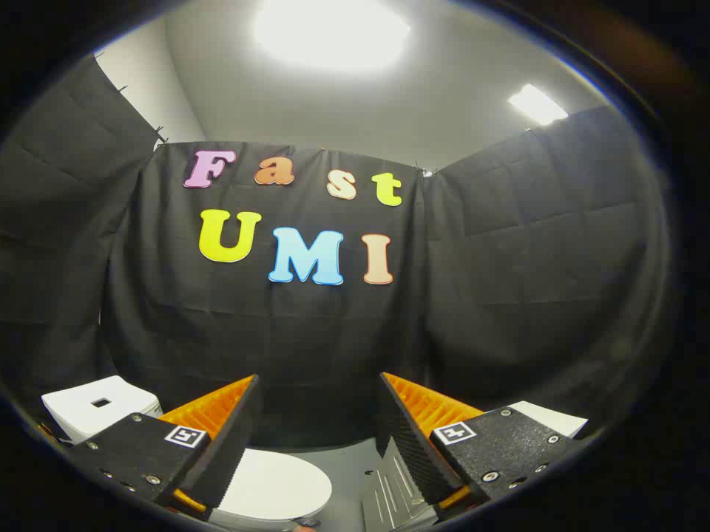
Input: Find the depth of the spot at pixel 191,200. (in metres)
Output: It's about 1.105 m away.
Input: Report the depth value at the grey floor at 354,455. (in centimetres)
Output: 98.4 cm or so.
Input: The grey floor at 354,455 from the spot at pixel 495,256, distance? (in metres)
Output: Around 1.445 m, point to point.
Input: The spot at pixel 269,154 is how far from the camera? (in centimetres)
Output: Estimated at 139.4 cm.
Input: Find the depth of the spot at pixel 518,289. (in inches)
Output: Around 33.3 in.
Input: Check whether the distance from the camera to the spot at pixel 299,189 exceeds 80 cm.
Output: yes
